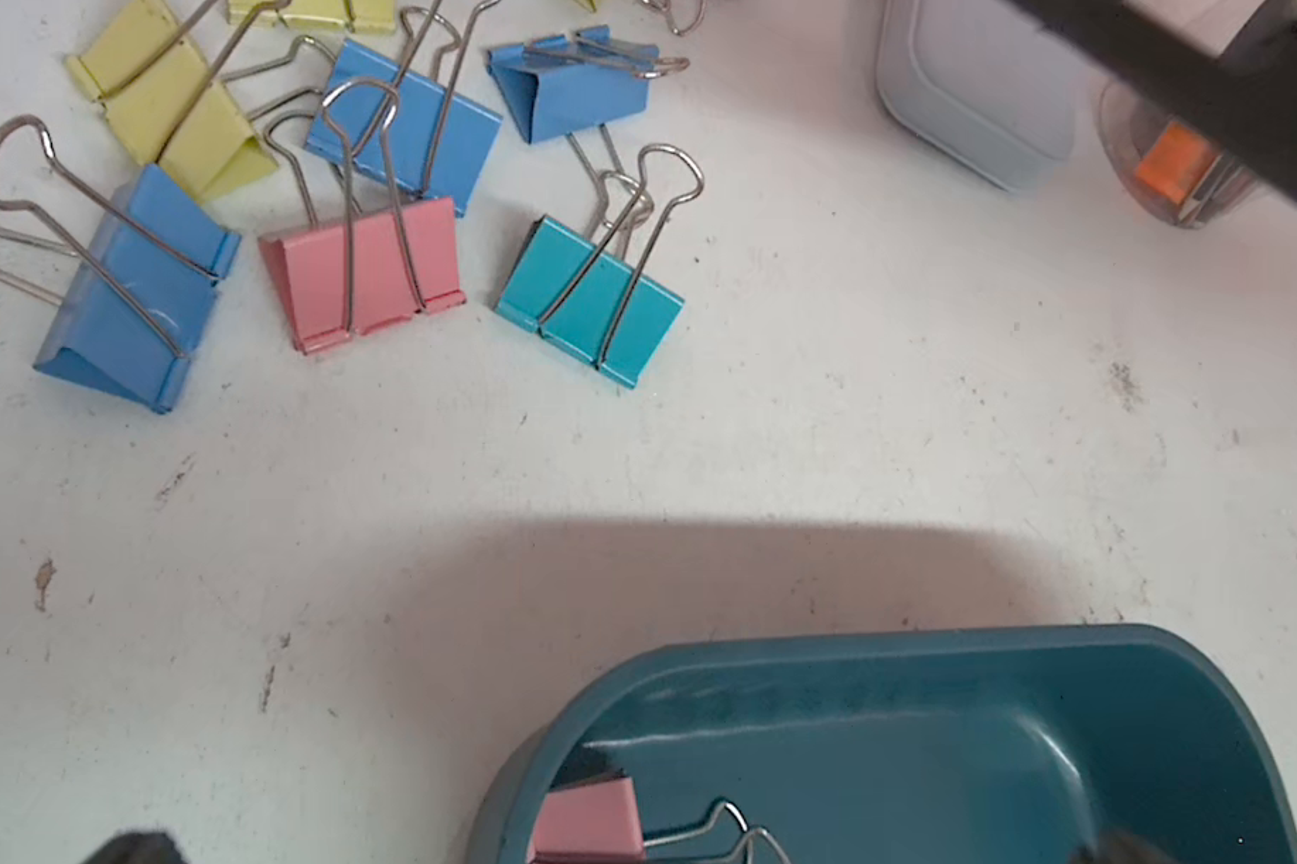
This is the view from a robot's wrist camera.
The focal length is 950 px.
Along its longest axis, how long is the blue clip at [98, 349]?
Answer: 53 mm
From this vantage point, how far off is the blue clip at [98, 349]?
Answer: 226 mm
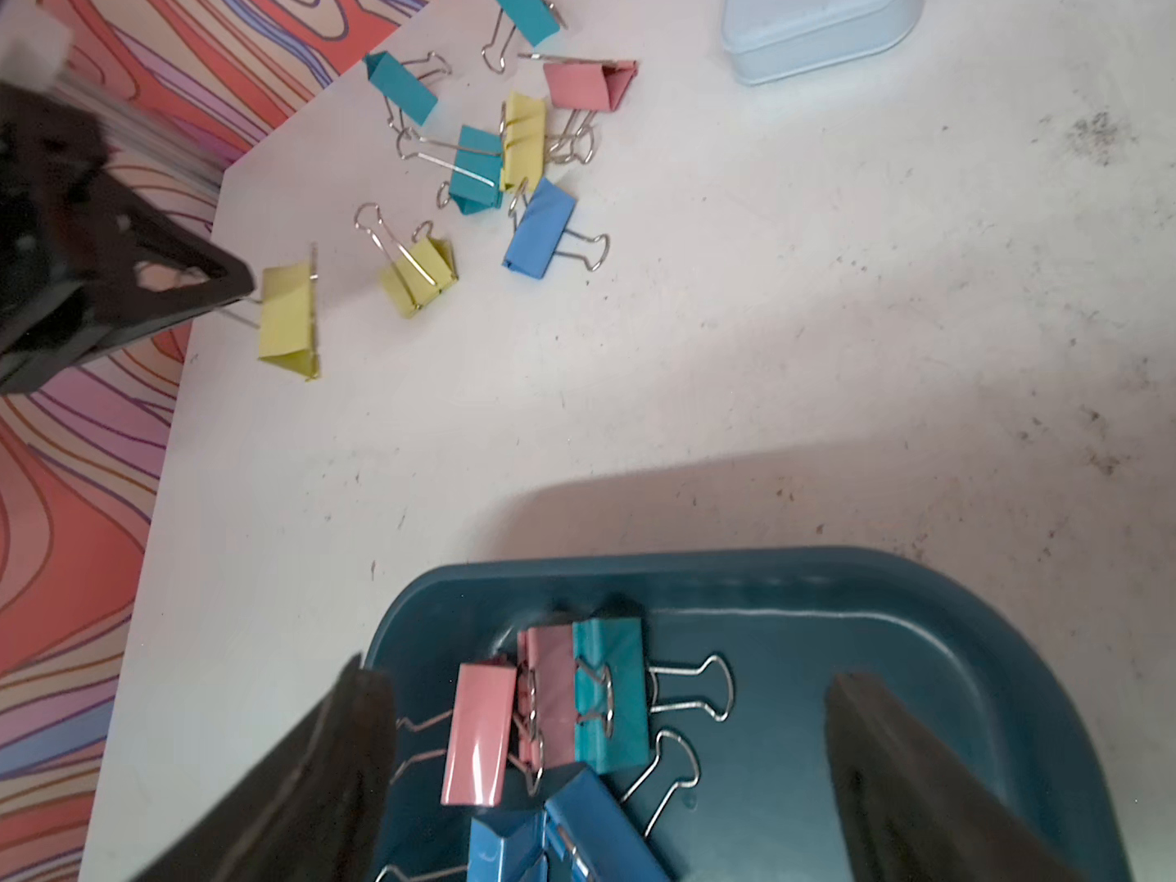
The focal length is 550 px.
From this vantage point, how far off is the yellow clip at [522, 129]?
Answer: 349 mm
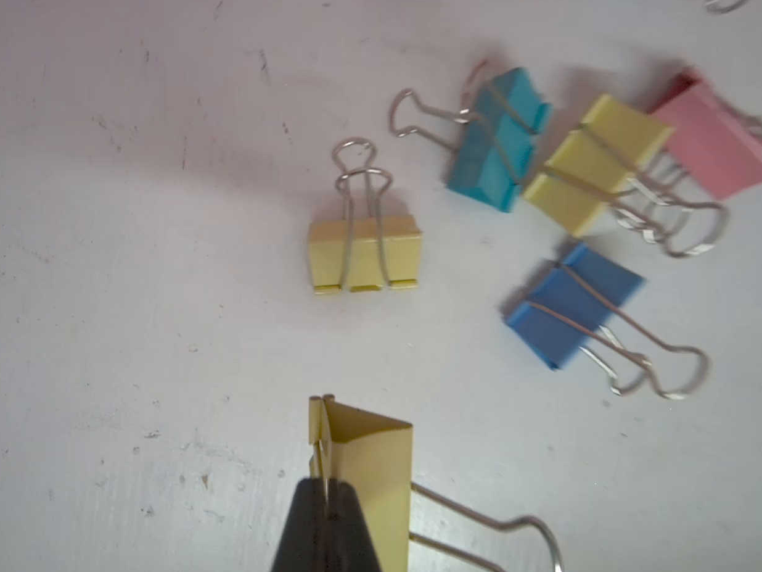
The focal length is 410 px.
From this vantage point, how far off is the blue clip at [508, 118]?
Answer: 180 mm
